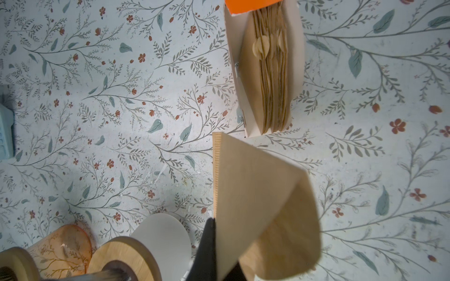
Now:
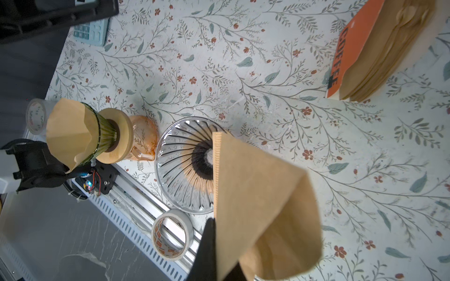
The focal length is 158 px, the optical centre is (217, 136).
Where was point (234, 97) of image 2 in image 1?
[157, 168]
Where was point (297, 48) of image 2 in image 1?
[200, 93]
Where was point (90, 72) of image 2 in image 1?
[8, 190]
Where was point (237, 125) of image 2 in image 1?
[170, 199]
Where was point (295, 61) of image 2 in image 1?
[203, 107]
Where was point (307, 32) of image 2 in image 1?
[203, 74]
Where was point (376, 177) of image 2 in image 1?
[334, 211]
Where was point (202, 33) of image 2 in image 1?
[104, 109]
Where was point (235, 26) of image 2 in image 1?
[134, 91]
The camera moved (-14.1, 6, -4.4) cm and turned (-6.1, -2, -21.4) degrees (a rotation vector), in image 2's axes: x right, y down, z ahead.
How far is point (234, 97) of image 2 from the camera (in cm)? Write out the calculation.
Match in image 1: (157, 168)
Lens distortion: small
Corrected for the turn = (157, 168) rotated by (6.1, 2, 21.4) degrees = (159, 128)
Parallax in x = 159 - 234 = -75 px
Pixels from centre = 159 - 217 = -58 px
Depth = (focal length · move right - pixels from centre · move ahead) / parallax = (158 · (-14.1) - (-58) · (-4.4)) / (-75) = (-2227.8 - 255.2) / (-75) = -2483 / (-75) = 33.1 cm
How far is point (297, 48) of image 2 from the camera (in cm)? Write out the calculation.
Match in image 1: (200, 93)
Lens distortion: small
Corrected for the turn = (200, 93) rotated by (6.1, 2, 21.4) degrees = (226, 72)
Parallax in x = 226 - 297 = -71 px
Pixels from centre = 226 - 217 = 9 px
Depth = (focal length · move right - pixels from centre · move ahead) / parallax = (158 · (-14.1) - 9 · (-4.4)) / (-71) = (-2227.8 - (-39.6)) / (-71) = -2188.2 / (-71) = 30.8 cm
